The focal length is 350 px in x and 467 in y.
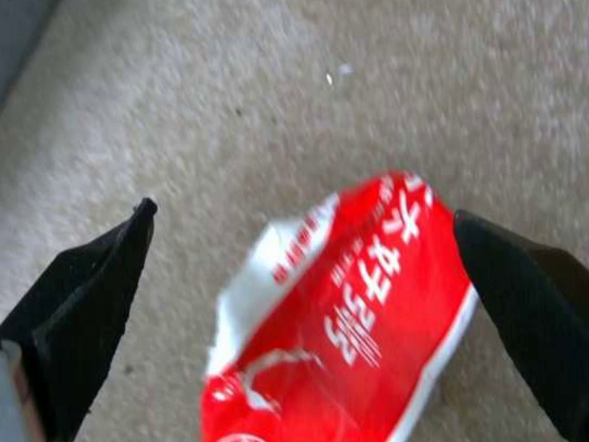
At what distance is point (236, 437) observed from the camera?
15.6 centimetres

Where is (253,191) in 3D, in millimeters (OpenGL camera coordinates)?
(-28, 15, -241)

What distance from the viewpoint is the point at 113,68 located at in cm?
29.2

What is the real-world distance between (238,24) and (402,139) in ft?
0.457

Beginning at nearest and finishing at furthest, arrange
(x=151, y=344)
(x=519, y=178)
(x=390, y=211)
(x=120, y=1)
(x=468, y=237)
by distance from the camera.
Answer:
(x=468, y=237) < (x=390, y=211) < (x=519, y=178) < (x=151, y=344) < (x=120, y=1)

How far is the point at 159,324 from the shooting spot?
239mm

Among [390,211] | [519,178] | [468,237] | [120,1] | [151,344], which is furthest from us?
[120,1]

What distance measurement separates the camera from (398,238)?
17.5cm

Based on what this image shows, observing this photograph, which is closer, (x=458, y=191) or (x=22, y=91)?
(x=458, y=191)

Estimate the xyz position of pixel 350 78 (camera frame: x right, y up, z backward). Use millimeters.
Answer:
(37, 72, -239)

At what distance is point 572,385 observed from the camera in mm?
76

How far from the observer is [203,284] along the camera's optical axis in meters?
0.237

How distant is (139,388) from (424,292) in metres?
0.189

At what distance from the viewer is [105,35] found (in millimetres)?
300

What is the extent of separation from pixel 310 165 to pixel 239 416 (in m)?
0.128

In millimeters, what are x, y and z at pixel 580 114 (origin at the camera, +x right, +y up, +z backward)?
(161, 45, -204)

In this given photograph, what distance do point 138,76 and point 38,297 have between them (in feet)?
0.792

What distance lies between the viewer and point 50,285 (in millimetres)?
80

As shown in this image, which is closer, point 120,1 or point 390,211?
point 390,211

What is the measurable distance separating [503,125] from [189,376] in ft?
0.743

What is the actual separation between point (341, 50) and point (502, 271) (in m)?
0.176

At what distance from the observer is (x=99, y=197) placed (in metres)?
0.272
